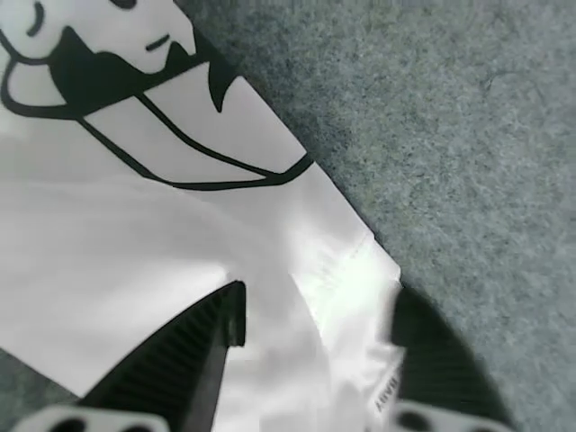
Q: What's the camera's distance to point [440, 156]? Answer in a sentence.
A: As far as I can tell, point [440, 156] is 17.9 cm from the camera.
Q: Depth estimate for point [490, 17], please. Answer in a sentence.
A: The camera sees point [490, 17] at a depth of 18.2 cm.
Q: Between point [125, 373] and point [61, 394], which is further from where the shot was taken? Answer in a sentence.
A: Ranking point [61, 394] and point [125, 373] by depth, the farther comes out as point [61, 394].
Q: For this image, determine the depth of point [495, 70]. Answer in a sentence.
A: The range from the camera to point [495, 70] is 18.3 cm.
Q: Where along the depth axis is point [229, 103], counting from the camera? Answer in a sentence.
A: The camera is separated from point [229, 103] by 14.7 cm.
